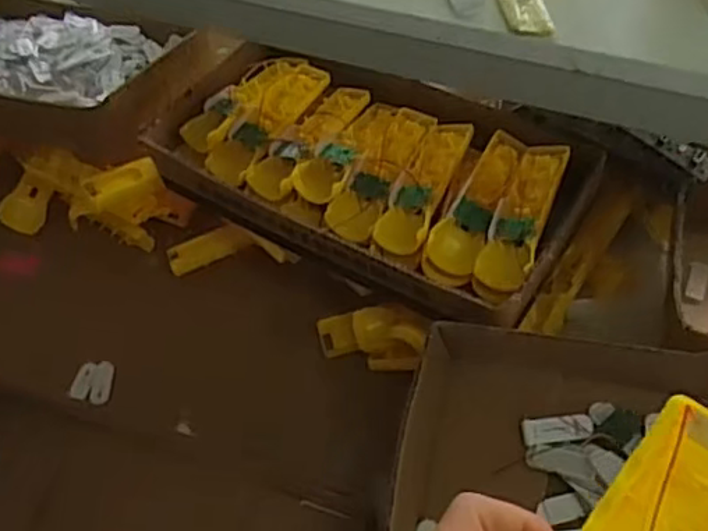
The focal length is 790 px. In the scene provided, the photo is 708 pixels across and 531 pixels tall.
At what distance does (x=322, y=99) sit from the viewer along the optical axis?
2.818 feet

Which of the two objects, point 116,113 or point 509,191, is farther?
point 116,113

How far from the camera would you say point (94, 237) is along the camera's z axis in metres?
1.010

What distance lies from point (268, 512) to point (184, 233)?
38.9 centimetres

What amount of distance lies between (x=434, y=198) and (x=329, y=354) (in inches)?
8.18

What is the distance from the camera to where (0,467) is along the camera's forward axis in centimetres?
77.5

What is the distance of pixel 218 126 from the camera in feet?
2.764

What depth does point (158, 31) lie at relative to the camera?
1.071m

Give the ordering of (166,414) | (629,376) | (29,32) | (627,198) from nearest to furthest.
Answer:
1. (629,376)
2. (627,198)
3. (166,414)
4. (29,32)

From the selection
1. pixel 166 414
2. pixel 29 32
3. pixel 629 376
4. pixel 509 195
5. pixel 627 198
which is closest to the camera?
pixel 629 376

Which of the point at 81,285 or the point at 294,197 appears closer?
the point at 294,197

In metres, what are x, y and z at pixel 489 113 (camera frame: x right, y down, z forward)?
(0.144, -0.161, 0.832)

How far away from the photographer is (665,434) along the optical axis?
0.252 metres

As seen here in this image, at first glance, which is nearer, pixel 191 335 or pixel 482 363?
pixel 482 363

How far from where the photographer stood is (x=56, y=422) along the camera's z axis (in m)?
0.803

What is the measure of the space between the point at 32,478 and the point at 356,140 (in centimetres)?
46.0

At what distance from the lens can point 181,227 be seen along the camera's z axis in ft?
3.150

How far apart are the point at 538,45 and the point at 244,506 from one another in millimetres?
487

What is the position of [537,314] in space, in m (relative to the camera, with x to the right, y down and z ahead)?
(0.183, 0.049, 0.783)

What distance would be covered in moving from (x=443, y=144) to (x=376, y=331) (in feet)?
0.660

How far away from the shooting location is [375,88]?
0.864 metres

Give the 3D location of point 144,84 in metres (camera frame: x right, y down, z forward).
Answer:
(-0.239, -0.207, 0.904)

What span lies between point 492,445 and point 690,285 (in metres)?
0.251
